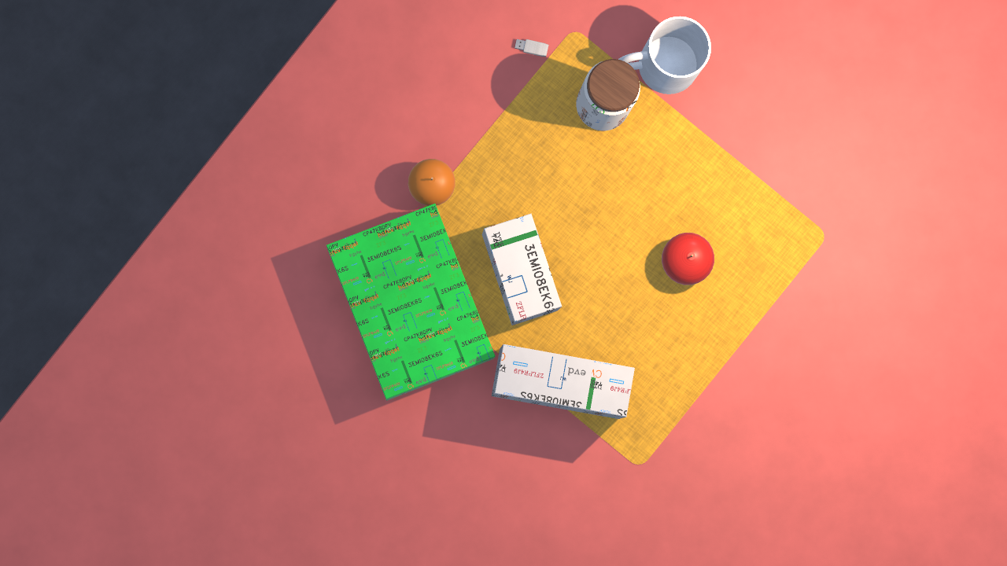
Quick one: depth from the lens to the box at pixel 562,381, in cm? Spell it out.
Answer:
Two hundred fifty-three centimetres
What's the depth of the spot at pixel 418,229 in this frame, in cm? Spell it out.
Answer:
Two hundred fifty-eight centimetres
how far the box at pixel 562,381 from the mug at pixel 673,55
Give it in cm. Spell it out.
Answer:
Forty-seven centimetres
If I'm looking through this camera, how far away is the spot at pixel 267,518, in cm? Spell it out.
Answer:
Two hundred fifty-nine centimetres
